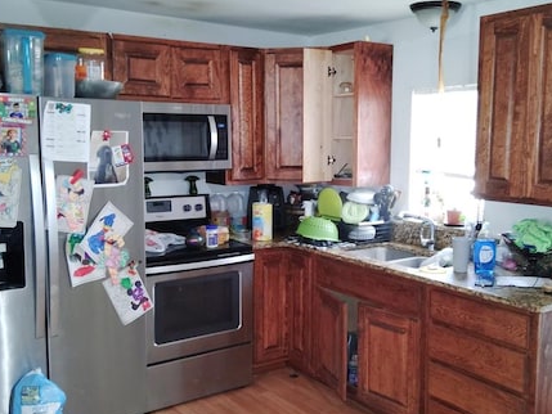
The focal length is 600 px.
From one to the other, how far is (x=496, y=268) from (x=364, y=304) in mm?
695

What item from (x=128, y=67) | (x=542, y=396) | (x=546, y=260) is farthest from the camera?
(x=128, y=67)

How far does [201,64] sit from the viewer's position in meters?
3.65

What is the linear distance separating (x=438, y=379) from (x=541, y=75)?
4.78 feet

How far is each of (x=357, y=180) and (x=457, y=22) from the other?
42.4 inches

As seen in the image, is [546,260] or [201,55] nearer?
[546,260]

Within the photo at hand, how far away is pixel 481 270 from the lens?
9.03 feet

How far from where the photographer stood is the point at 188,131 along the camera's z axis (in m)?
3.52

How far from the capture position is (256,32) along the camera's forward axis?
427cm

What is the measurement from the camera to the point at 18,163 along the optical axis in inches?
106

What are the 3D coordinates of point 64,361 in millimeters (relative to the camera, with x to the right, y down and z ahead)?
(-1024, 753, 2950)

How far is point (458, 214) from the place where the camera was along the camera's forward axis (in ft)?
11.2

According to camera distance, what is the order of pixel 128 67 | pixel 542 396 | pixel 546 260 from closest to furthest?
1. pixel 542 396
2. pixel 546 260
3. pixel 128 67

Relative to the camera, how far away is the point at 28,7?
134 inches

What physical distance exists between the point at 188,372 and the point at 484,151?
1.98 metres

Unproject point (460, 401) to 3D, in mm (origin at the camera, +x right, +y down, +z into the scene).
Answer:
(835, 884, 2714)

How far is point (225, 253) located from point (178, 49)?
4.05 feet

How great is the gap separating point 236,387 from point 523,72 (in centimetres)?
233

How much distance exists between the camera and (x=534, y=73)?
8.60 ft

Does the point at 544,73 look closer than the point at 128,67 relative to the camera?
Yes

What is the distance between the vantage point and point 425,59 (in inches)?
141

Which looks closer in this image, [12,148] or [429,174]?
[12,148]

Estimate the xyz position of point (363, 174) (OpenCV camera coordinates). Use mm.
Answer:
(544, -204, 3736)
